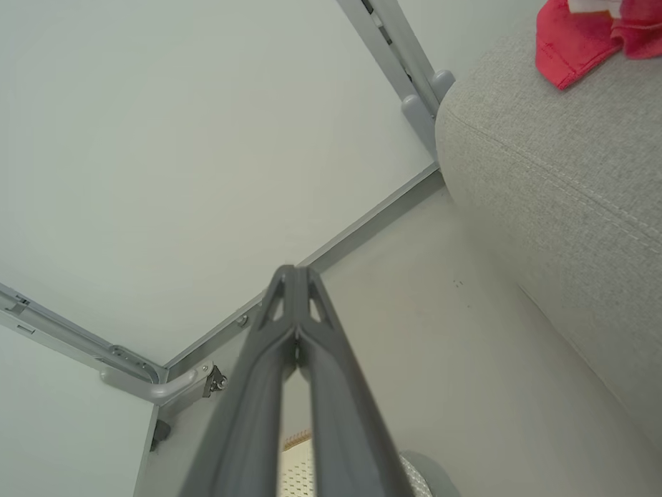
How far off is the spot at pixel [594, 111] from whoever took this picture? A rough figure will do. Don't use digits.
twenty-four centimetres
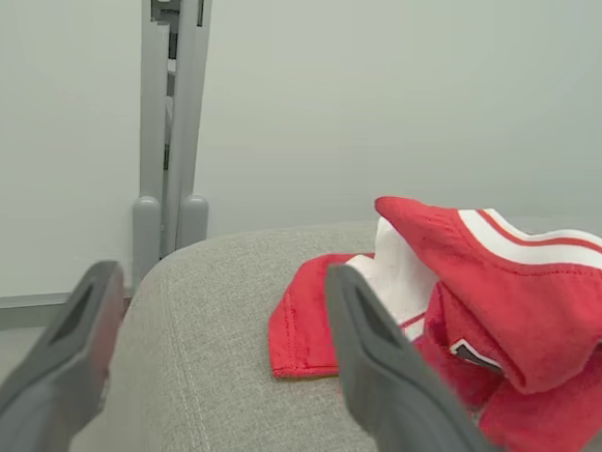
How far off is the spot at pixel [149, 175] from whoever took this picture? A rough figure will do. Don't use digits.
sixty-four centimetres
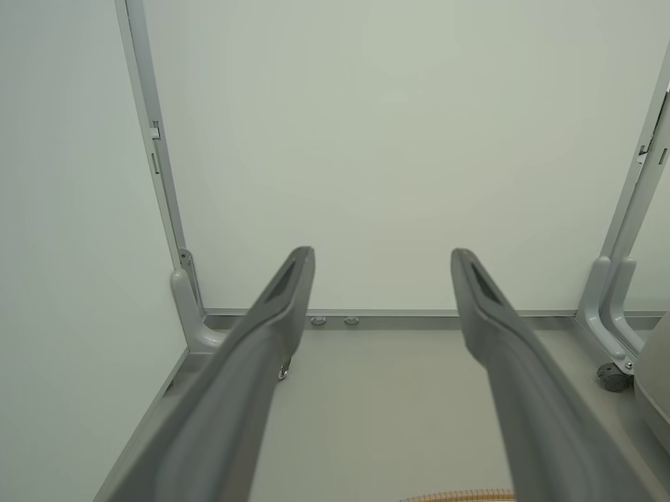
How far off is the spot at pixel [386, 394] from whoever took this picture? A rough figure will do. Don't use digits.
sixty-eight centimetres
